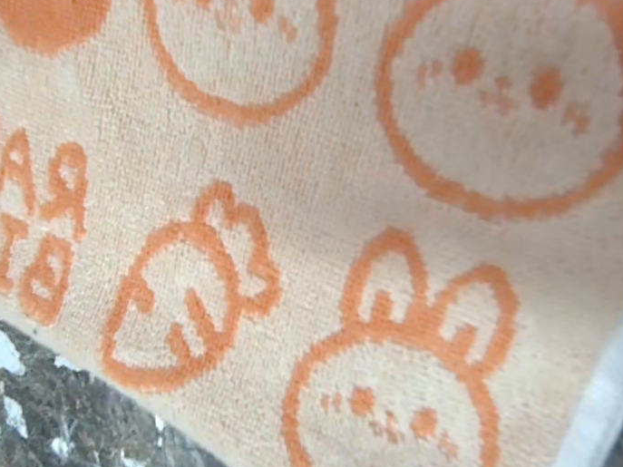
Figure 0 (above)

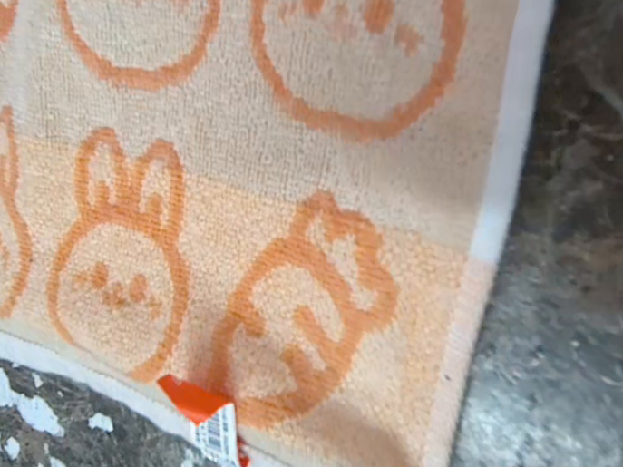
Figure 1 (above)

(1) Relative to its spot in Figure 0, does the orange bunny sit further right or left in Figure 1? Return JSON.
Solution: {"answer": "left"}
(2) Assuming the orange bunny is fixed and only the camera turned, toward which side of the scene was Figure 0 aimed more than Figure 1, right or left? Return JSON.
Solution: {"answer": "left"}
